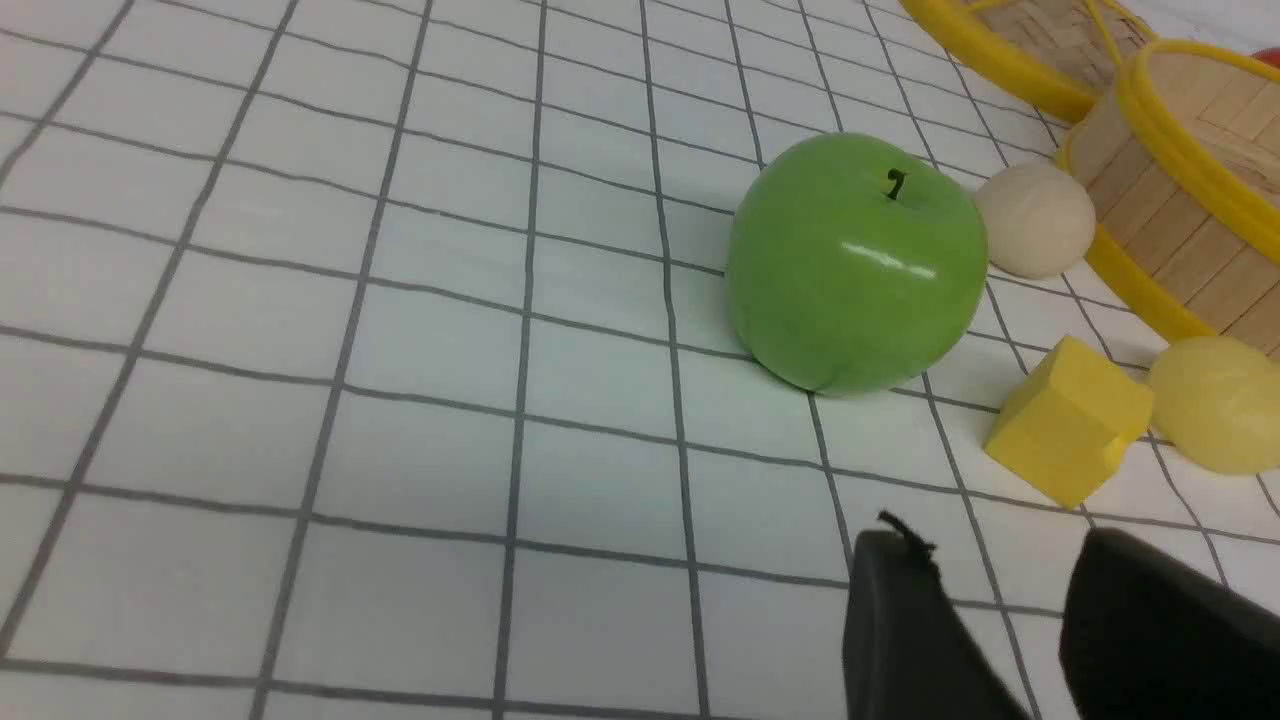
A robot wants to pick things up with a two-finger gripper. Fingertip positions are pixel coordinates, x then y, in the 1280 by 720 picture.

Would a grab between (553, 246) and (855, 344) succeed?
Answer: No

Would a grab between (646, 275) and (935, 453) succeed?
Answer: No

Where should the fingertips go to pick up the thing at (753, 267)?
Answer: [[727, 185], [984, 345]]

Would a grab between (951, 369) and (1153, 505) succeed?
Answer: Yes

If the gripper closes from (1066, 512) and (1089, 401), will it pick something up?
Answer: Yes

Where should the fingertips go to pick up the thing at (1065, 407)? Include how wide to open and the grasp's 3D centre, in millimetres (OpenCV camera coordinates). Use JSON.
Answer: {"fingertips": [[978, 386], [1125, 484]], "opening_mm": 56, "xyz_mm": [135, 21, 301]}

